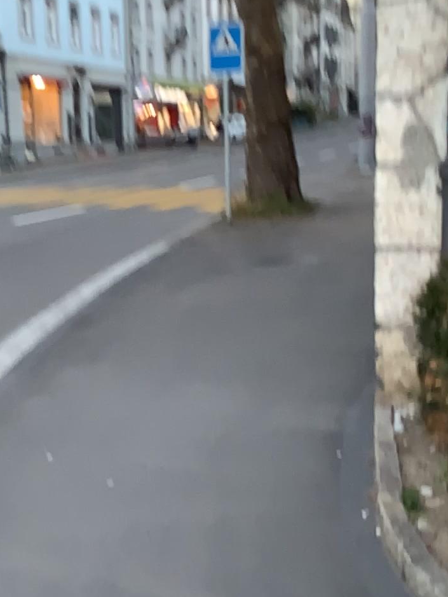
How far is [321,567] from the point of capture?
326cm

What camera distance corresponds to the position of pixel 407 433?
4050 mm

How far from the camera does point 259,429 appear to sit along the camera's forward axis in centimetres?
461

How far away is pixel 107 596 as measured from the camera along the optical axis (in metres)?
3.13

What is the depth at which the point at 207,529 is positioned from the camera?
11.8 ft

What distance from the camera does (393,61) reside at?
4652 mm

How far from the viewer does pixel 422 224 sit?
15.0 ft

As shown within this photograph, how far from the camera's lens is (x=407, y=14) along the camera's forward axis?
4565 millimetres
